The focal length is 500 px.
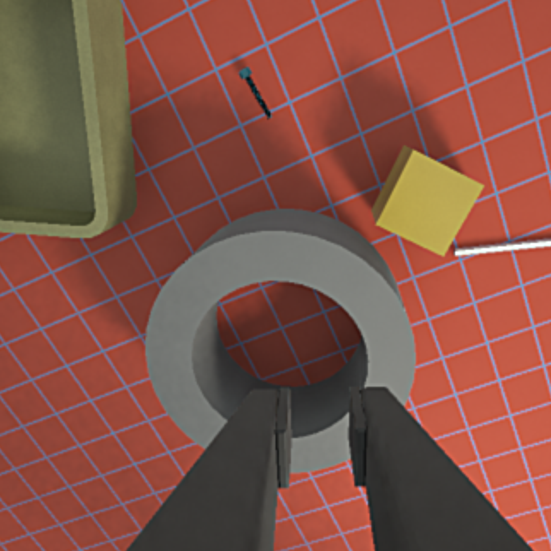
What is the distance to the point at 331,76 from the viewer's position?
0.728 feet

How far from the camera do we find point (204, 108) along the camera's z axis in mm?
233

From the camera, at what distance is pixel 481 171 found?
225mm

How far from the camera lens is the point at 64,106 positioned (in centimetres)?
23.7

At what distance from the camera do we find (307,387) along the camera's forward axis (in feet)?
0.868

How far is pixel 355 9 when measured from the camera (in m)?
0.214
